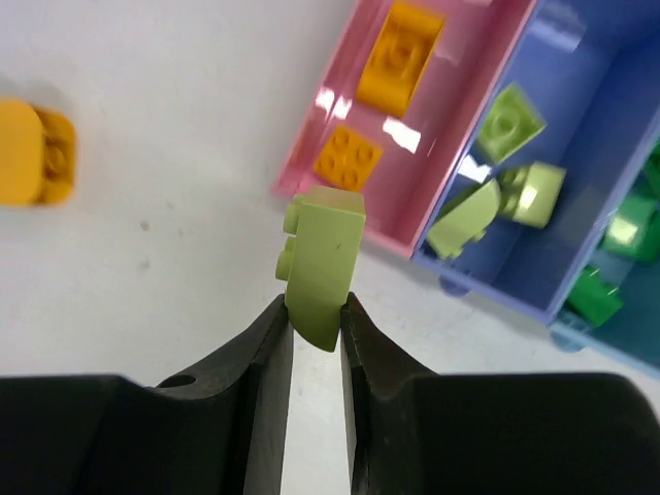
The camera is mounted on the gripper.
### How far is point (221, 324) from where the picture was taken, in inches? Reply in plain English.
Point (221, 324) lies at roughly 11.0 inches from the camera.

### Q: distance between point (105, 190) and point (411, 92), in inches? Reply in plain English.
A string stretched from point (105, 190) to point (411, 92) would measure 8.1 inches.

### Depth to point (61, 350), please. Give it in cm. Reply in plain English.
Point (61, 350) sits 28.5 centimeters from the camera.

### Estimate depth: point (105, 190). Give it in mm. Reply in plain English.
Point (105, 190) is at a depth of 270 millimeters.

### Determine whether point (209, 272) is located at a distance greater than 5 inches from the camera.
Yes.

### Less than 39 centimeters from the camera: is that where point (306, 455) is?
Yes.

